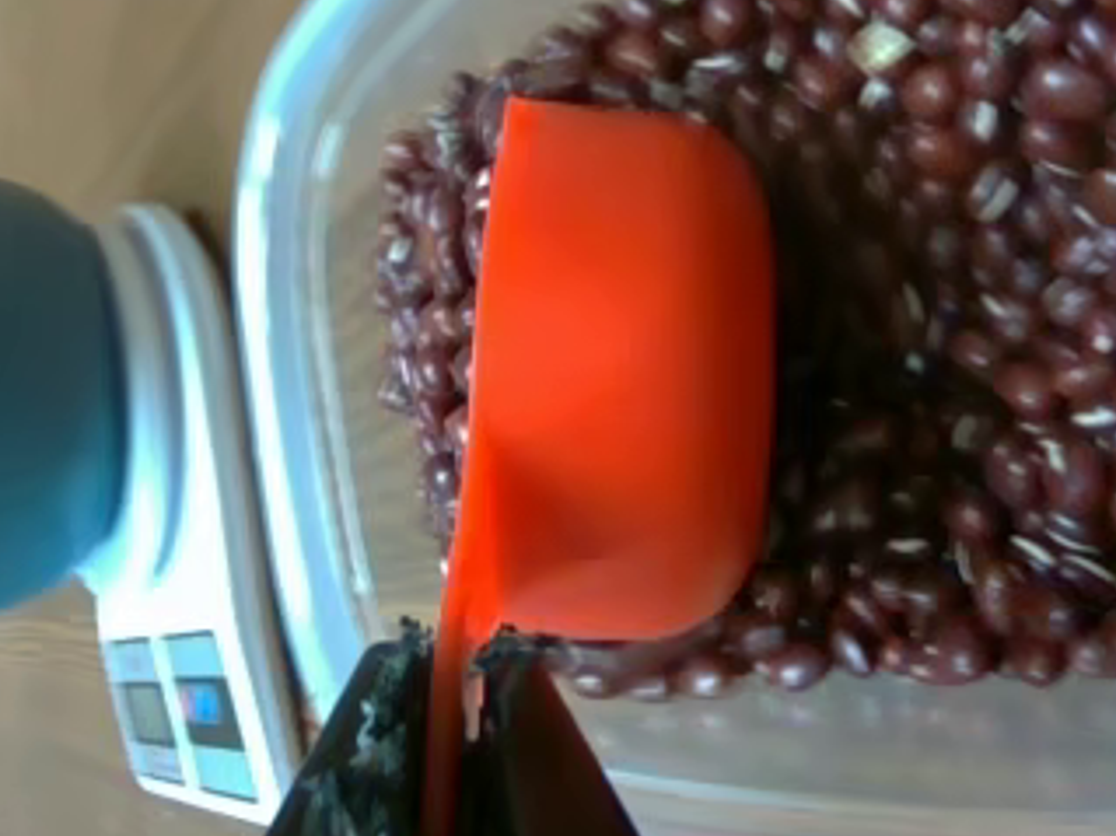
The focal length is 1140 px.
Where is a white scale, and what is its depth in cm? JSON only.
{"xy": [176, 575], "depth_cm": 38.3}
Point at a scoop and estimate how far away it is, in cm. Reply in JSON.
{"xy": [624, 299], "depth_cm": 11.1}
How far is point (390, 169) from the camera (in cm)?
17.4
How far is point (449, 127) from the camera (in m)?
0.166
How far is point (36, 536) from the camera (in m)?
0.356
